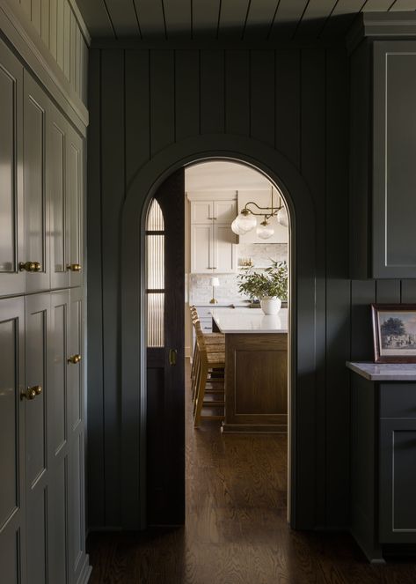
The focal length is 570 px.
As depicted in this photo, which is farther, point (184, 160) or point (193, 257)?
point (193, 257)

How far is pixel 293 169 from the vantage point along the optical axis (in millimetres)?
3164

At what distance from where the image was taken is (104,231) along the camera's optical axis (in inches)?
124

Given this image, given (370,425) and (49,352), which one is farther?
(370,425)

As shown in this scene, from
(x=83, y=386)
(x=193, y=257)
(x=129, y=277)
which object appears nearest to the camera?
(x=83, y=386)

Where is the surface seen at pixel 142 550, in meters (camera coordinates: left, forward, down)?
(0.34, 2.96, 1.34)

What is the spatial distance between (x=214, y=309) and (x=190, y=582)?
21.4 ft

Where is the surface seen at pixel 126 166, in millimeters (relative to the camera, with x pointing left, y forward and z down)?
(454, 3158, -694)

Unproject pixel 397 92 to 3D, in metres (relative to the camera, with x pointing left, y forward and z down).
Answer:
(-0.95, 2.83, -1.00)

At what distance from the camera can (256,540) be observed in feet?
10.1

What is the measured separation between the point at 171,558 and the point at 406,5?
297 centimetres

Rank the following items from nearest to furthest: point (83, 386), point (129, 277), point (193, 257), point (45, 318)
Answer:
1. point (45, 318)
2. point (83, 386)
3. point (129, 277)
4. point (193, 257)

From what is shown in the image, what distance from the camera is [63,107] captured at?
223 cm

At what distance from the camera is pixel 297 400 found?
318 cm

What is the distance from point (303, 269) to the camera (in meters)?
3.16

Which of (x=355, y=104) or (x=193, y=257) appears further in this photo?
(x=193, y=257)

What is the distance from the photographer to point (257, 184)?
8.51 metres

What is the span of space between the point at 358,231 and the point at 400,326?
58 centimetres

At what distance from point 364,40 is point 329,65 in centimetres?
31

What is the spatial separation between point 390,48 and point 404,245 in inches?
38.6

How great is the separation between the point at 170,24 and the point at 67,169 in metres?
1.11

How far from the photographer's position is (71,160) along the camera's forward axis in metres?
2.43

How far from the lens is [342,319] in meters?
3.19
